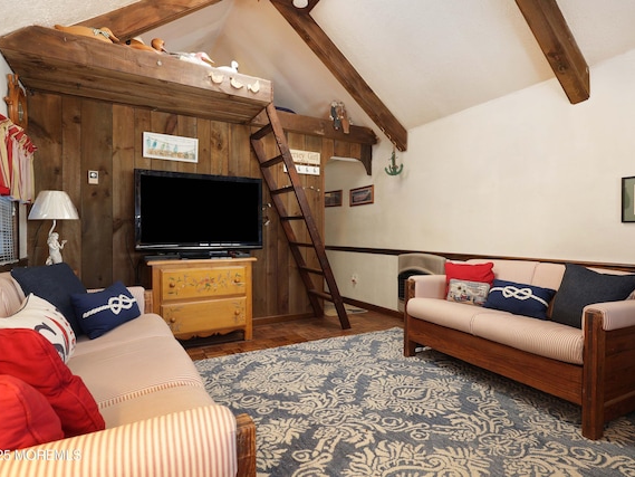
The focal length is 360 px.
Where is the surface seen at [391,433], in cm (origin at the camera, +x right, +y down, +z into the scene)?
(36, 94, 175)

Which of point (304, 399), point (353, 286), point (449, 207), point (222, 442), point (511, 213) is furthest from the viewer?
point (353, 286)

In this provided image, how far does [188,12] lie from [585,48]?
290 cm

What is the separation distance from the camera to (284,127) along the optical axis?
3980 millimetres

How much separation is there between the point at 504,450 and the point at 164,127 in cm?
358

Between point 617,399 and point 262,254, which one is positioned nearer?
point 617,399

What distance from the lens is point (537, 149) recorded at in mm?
2877

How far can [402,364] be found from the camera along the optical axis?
8.78ft

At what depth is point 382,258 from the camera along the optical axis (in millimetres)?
4585

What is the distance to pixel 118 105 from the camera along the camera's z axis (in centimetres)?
333

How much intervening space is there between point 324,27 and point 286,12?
1.20 feet

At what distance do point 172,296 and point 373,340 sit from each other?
1782mm

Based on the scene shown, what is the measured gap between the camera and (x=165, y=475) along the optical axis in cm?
72

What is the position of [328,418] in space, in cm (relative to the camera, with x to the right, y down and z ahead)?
(6, 94, 191)

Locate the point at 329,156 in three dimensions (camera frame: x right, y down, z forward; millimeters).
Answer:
(151, -976, 4365)

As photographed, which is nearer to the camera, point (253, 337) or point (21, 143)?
point (21, 143)

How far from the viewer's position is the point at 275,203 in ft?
13.3

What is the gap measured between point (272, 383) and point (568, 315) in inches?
72.2

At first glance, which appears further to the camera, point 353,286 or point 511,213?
point 353,286

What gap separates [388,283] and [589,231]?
2.27 metres

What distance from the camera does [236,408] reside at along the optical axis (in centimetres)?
202

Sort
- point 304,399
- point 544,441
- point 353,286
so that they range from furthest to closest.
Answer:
point 353,286 > point 304,399 > point 544,441

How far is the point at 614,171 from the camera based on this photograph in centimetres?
241
